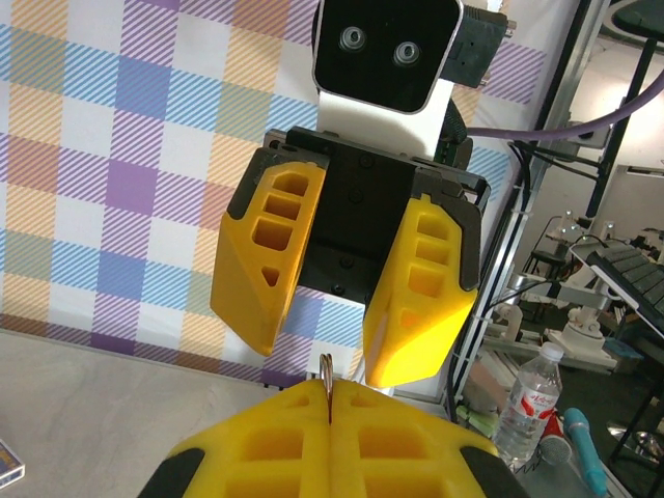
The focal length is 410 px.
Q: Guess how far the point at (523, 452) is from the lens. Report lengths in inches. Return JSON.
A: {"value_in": 27.2}
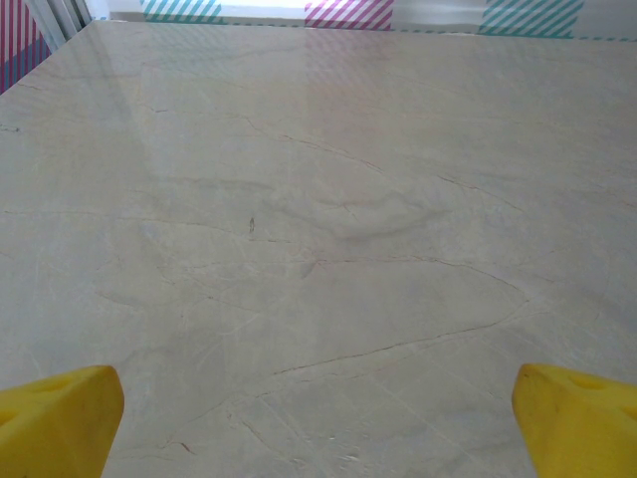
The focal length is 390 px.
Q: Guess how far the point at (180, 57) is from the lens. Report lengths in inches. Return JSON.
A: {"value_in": 13.4}
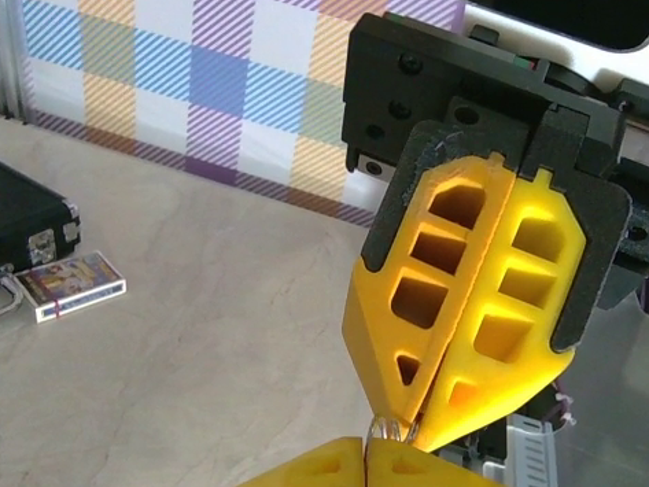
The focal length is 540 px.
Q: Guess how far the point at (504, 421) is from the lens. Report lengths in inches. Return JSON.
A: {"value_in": 20.3}
